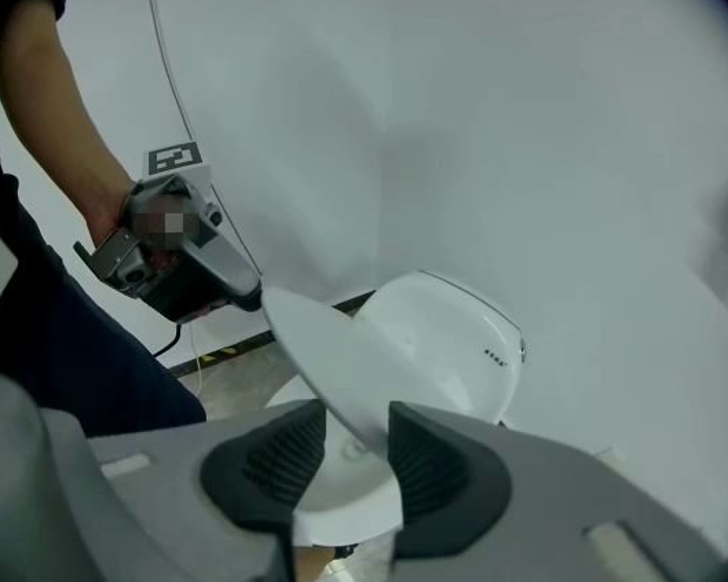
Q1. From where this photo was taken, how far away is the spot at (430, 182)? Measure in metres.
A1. Roughly 0.689 metres.

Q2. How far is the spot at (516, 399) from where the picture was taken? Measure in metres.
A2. Roughly 0.606 metres.

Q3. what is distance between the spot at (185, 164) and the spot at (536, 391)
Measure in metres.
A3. Roughly 0.946 metres.

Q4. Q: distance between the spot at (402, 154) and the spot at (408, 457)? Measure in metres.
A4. Roughly 0.919 metres.

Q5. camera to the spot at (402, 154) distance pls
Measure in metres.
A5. Roughly 0.743 metres.

